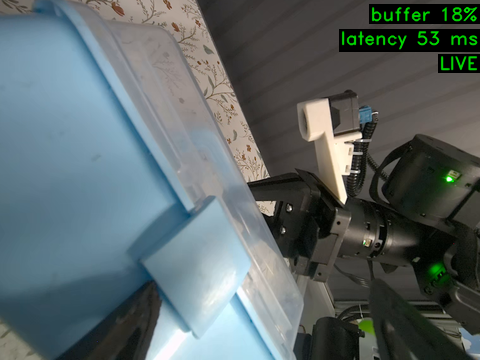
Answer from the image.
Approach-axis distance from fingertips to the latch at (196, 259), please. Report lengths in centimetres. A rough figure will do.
1 cm from the fingertips.

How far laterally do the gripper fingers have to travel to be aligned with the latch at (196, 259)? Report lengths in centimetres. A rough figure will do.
About 3 cm left, I think.

